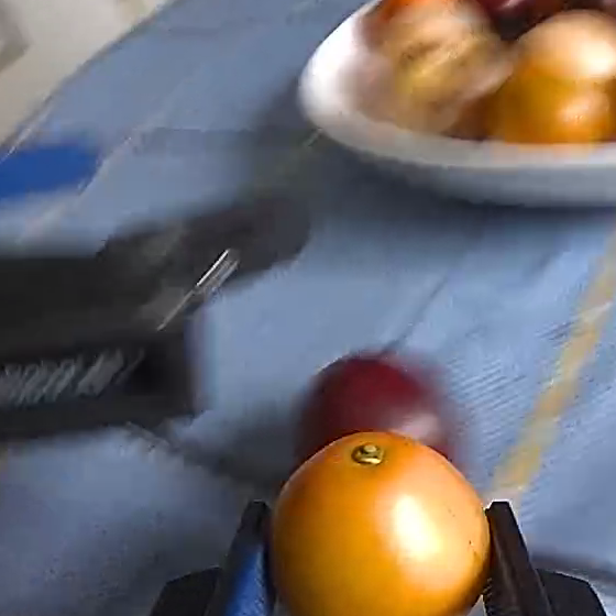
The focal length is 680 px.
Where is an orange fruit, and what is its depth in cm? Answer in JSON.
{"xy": [378, 556], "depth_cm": 9.8}
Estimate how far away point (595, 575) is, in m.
0.136
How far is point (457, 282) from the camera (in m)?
0.213
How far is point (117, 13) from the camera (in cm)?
137.5
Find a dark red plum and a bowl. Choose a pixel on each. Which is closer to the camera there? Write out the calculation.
Dark red plum: pixel (373, 394), depth ≈ 14.7 cm
Bowl: pixel (598, 174), depth ≈ 18.1 cm
Depths: 14.7 < 18.1
Closer to the camera: dark red plum
